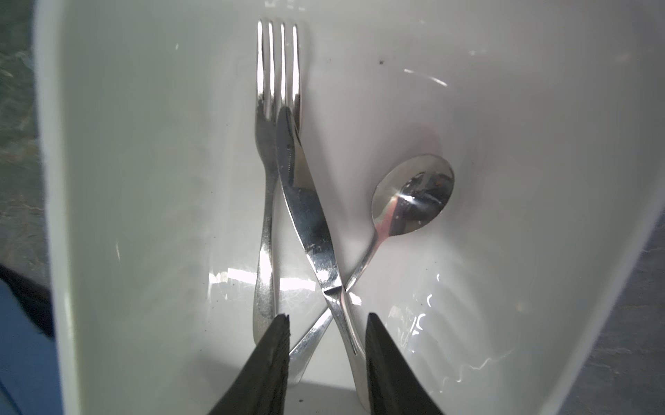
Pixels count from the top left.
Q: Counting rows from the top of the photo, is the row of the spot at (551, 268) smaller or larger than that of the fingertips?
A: Smaller
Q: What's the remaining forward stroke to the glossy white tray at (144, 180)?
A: 2.0 cm
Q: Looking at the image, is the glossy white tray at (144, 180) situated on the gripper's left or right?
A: Left
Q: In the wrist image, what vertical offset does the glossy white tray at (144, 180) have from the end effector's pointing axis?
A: Up by 5.4 cm
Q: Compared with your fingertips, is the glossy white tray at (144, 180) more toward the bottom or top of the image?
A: Top
